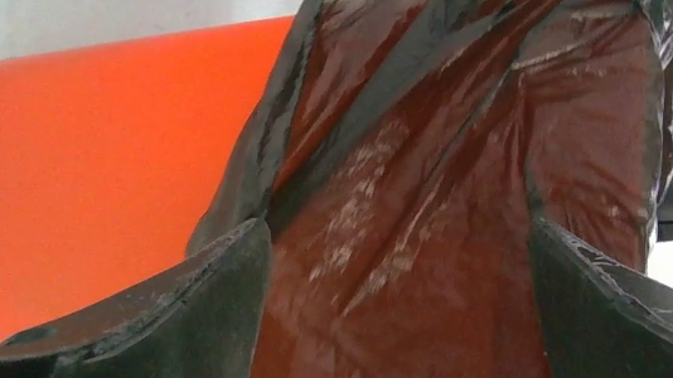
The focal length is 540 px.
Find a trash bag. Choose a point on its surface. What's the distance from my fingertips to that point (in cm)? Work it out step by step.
Where the fingertips would meet: at (397, 229), depth ≈ 14.9 cm
Trash bag: at (465, 106), depth ≈ 17.3 cm
Ahead = object depth - fingertip depth = 17.3 - 14.9 = 2.4 cm
Right of the fingertips ≈ 2.1 cm
Down from the fingertips ≈ -3.6 cm
Total distance = √(ahead² + right² + down²) = √(2.4² + 2.1² + (-3.6)²) = 4.8 cm
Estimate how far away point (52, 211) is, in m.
0.262
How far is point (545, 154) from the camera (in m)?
0.162
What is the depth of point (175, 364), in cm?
8.8
